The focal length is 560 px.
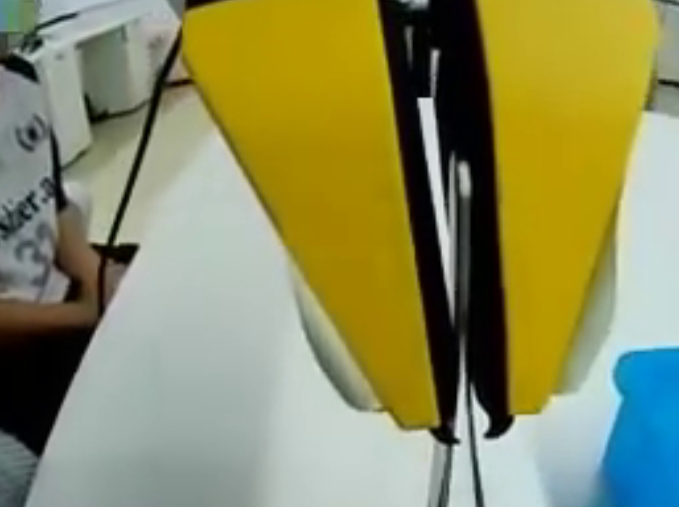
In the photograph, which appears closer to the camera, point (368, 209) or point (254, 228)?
point (368, 209)

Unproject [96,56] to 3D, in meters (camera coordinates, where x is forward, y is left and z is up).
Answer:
(3.457, 1.711, 1.420)

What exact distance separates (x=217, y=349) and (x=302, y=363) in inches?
1.89

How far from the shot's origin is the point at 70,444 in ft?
0.766

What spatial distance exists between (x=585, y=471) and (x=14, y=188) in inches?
30.02

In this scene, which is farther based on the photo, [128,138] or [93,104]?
[93,104]

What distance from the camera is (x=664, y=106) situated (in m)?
3.322

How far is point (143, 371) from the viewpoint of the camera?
0.900ft

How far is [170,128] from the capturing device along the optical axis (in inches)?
130.20

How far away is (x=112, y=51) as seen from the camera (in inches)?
136.56

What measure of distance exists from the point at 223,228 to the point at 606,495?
0.311 metres

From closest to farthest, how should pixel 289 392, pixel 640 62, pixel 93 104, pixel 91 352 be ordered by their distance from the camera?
pixel 640 62
pixel 289 392
pixel 91 352
pixel 93 104

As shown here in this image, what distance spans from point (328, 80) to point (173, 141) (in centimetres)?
321.8

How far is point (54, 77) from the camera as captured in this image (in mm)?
2770

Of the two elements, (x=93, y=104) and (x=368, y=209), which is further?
(x=93, y=104)

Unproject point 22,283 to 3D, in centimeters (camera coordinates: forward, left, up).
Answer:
(67.7, 43.6, -1.5)

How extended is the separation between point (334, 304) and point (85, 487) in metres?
0.215

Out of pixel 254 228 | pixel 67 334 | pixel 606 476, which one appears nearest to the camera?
pixel 606 476

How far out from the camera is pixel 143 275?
14.09 inches

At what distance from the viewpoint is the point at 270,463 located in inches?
8.49

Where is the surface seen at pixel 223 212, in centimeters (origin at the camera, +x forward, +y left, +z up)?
(42.8, 9.0, 3.4)

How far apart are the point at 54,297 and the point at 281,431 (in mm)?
643

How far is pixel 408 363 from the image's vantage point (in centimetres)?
5.2
